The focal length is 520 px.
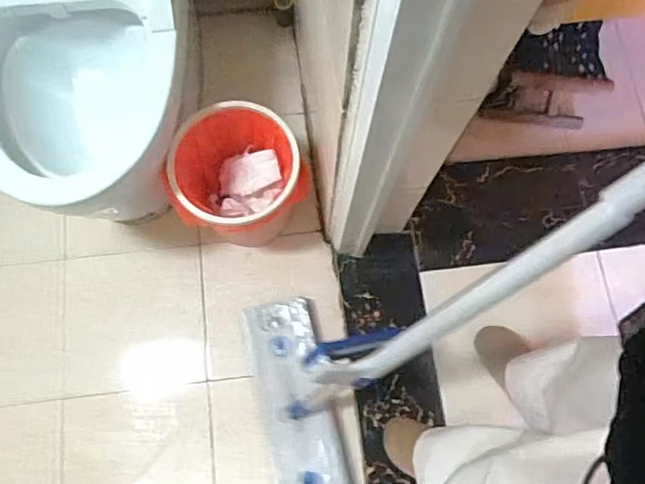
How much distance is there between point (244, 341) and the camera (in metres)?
1.121

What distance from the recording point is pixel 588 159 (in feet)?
4.024

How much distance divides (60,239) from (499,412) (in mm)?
995

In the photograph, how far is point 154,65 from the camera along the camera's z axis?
1.051 m

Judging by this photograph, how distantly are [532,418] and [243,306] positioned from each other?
62.7 centimetres

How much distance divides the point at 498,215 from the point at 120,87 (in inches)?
33.61

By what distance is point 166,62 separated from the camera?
1054mm

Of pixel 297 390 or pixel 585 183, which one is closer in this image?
pixel 297 390

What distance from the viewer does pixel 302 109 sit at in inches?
50.28

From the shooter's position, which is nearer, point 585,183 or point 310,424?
point 310,424

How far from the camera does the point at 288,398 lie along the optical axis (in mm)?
1068

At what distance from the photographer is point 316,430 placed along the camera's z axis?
1062 millimetres

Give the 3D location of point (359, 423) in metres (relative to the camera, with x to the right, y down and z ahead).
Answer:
(0.076, 0.373, 1.070)

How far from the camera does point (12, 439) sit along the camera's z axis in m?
1.064

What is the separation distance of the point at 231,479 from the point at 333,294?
43.2 cm

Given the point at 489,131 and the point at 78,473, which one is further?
the point at 489,131

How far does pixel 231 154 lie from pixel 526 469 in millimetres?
781

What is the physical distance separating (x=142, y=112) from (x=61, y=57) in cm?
18.5

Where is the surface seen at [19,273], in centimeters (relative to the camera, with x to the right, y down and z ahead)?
(-64.9, 6.8, 111.6)

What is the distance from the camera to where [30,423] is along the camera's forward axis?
1.073 m

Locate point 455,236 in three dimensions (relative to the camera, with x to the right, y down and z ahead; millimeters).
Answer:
(296, -12, 1161)
